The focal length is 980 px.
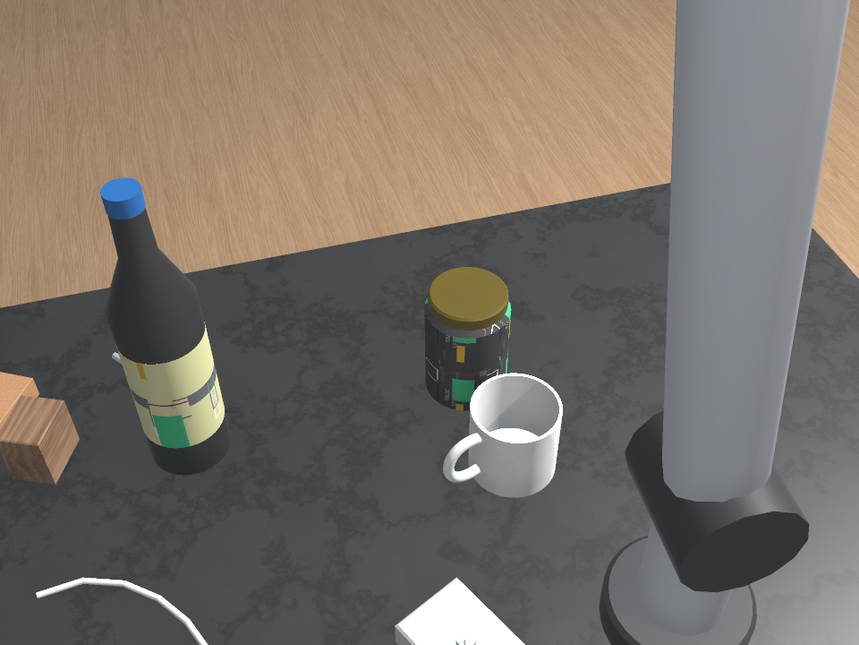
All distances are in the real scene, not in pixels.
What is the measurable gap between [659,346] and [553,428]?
0.236 metres

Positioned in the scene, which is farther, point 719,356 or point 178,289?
point 178,289

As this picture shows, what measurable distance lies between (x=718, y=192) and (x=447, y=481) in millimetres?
511

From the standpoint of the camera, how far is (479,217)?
96.70 inches

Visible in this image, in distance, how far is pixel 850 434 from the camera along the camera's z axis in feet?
3.119

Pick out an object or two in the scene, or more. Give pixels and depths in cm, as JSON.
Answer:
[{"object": "jar", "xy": [464, 334], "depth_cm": 89.8}, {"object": "block", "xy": [38, 439], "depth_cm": 87.8}]

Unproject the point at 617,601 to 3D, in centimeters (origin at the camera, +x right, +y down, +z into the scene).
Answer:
(15.0, 22.2, 78.5)

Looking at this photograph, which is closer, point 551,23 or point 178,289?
point 178,289

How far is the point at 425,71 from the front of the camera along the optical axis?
296.8 cm

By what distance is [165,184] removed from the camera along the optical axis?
8.419 ft

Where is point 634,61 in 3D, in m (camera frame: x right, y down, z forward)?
(0.626, -0.795, 3.000)

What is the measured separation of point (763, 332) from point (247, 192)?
2141mm

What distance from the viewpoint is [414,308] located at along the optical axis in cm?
108.2

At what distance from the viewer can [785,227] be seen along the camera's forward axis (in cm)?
47.4

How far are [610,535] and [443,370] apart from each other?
0.706 feet

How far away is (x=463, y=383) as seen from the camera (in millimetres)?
940

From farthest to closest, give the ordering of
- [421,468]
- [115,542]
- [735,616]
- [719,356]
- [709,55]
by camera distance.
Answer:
[421,468]
[115,542]
[735,616]
[719,356]
[709,55]

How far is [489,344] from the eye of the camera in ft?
2.983
